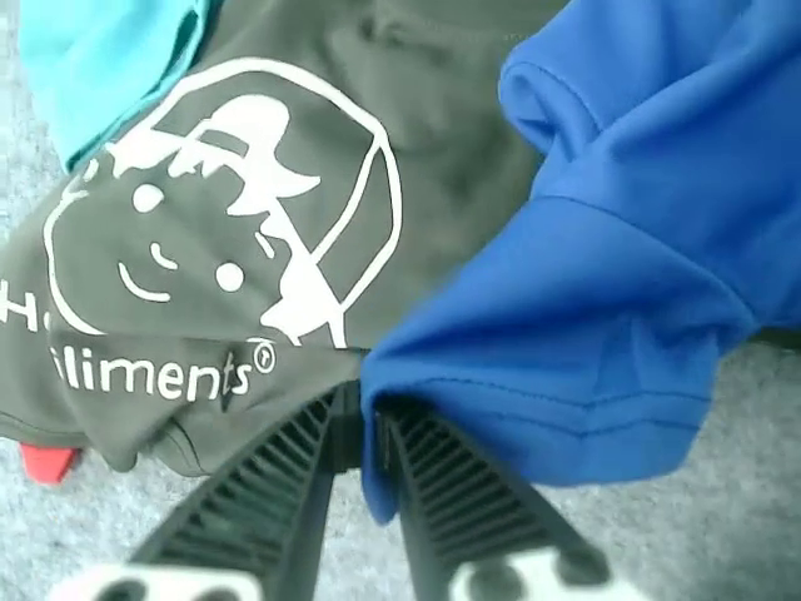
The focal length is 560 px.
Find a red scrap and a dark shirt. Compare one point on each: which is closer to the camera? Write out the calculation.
Red scrap: at (50, 461), depth ≈ 27.0 cm
Dark shirt: at (252, 189), depth ≈ 19.5 cm
Comparison: 19.5 < 27.0
Closer to the camera: dark shirt
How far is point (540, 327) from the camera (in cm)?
12.4
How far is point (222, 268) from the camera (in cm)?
19.5
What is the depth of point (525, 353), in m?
0.123
